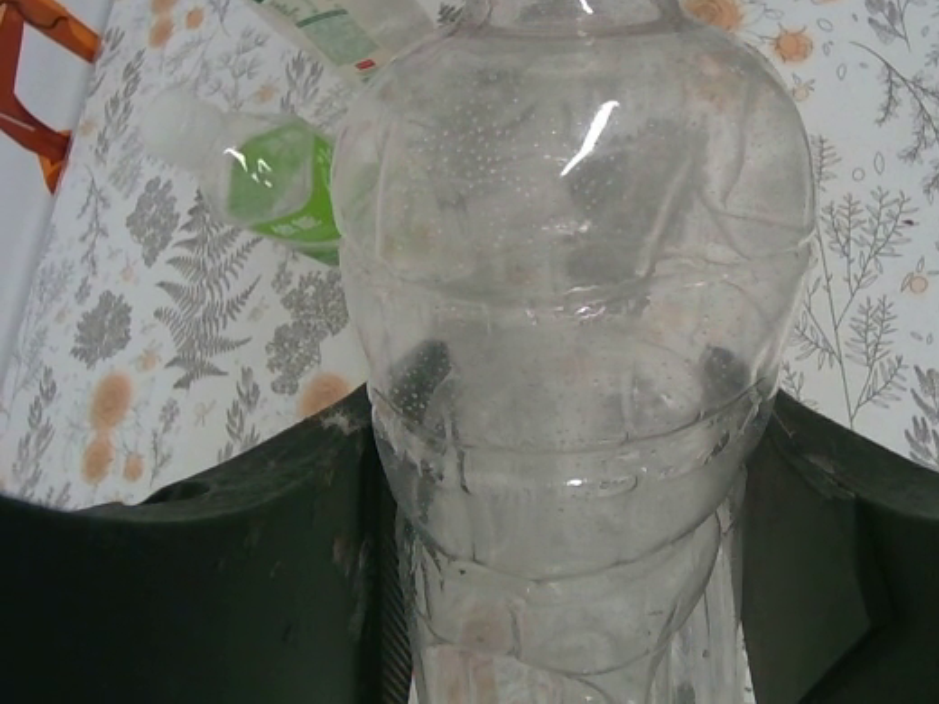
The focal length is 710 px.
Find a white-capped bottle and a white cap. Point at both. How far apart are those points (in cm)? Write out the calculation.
White-capped bottle: pixel (259, 166), depth ≈ 34.2 cm
White cap: pixel (183, 127), depth ≈ 31.4 cm
Offset across the image ≈ 2.6 cm
Depth offset = 34.2 − 31.4 = 2.8 cm
Straight-line distance = √(offset across the image² + depth offset²) = √(2.6² + 2.8²) = 3.8 cm
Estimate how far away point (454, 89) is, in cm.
7.4
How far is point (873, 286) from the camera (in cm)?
33.6
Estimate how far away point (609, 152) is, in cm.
6.9
